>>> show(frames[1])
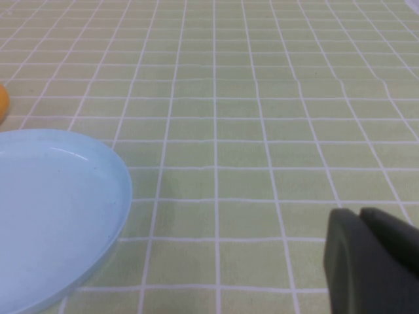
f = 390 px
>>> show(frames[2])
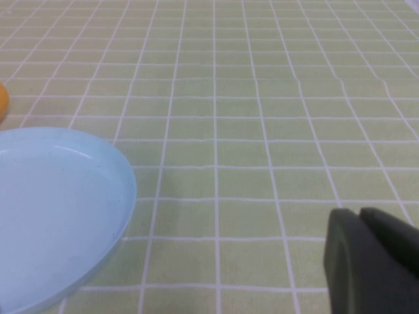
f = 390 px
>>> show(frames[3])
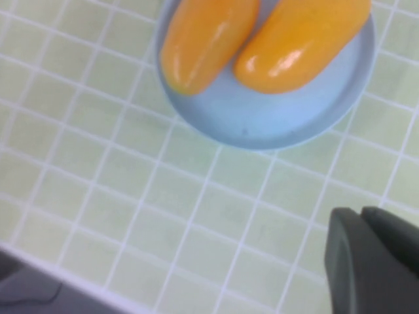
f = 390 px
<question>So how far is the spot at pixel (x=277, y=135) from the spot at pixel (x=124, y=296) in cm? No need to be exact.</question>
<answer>19 cm</answer>
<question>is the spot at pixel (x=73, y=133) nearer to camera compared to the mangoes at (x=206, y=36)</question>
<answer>no</answer>
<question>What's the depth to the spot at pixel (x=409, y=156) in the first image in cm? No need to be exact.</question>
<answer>36 cm</answer>
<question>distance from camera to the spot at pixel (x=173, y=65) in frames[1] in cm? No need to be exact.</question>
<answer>47 cm</answer>
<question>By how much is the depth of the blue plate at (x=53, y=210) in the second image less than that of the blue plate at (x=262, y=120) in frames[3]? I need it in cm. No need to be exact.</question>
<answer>6 cm</answer>
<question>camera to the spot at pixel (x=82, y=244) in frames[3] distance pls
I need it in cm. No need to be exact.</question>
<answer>35 cm</answer>
